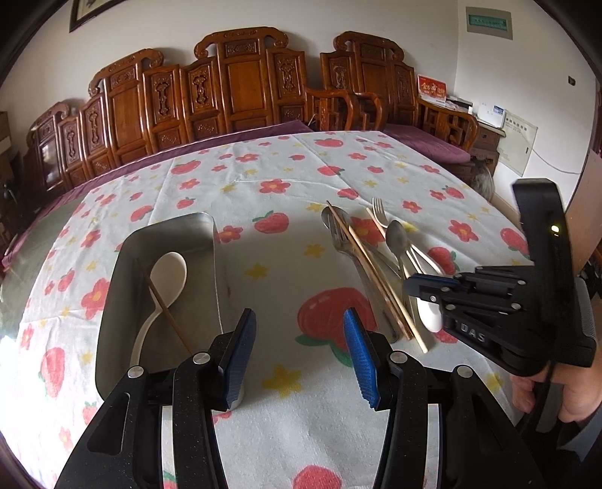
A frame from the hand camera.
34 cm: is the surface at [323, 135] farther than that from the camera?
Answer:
Yes
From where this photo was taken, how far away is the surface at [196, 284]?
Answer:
The z-distance from the camera to the surface at [196, 284] is 24.2 cm.
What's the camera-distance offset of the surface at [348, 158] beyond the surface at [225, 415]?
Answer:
The extra depth of the surface at [348, 158] over the surface at [225, 415] is 33.9 cm.
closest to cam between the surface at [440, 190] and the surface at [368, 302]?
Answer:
Between the surface at [440, 190] and the surface at [368, 302], the one that comes first in depth is the surface at [368, 302].
